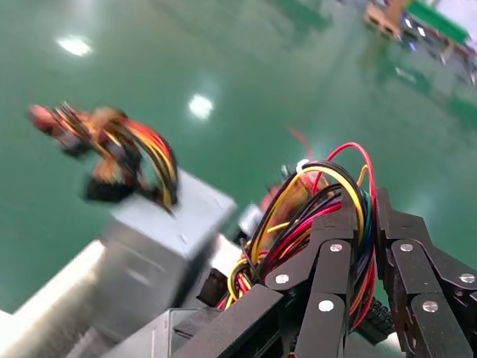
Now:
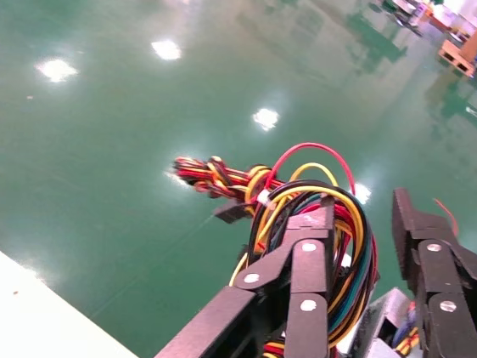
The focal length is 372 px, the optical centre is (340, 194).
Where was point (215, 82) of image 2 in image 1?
[134, 73]
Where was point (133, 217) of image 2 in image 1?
[66, 219]
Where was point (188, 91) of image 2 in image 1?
[106, 85]
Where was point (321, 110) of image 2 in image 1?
[251, 89]
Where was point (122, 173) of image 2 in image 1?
[46, 177]
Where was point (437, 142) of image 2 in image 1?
[373, 106]
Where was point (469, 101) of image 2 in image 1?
[401, 63]
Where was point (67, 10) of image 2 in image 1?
out of view
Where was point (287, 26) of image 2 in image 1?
[204, 7]
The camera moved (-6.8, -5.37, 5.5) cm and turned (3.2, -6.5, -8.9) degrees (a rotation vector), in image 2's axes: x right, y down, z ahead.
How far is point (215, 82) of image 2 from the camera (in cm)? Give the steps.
In image 1: (134, 73)
Lens distortion: small
Without the rotation = (134, 73) rotated by (-3.2, 6.5, 8.9) degrees = (207, 76)
Disparity in x = 207 - 215 = -8 px, too small to triangulate
Depth by eye ≈ 188.5 cm
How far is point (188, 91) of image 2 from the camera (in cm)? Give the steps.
In image 1: (106, 85)
Lens distortion: small
Without the rotation = (106, 85) rotated by (-3.2, 6.5, 8.9) degrees = (180, 84)
Disparity in x = 180 - 188 = -8 px, too small to triangulate
Depth by eye ≈ 175.3 cm
